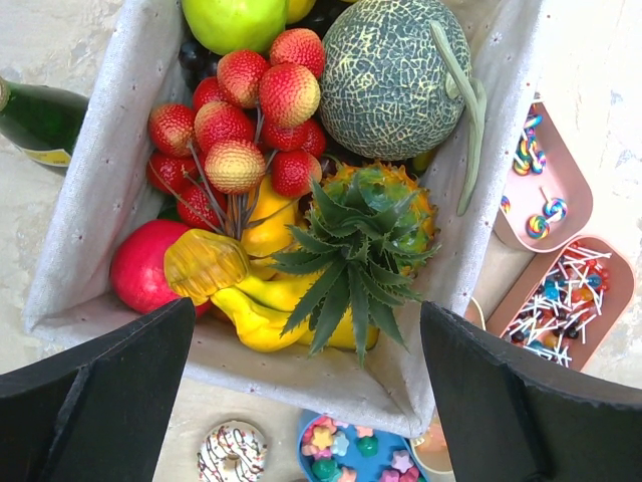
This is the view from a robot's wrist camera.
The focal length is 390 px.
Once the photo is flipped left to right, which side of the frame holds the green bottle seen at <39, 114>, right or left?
right

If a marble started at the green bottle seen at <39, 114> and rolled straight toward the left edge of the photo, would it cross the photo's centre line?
no

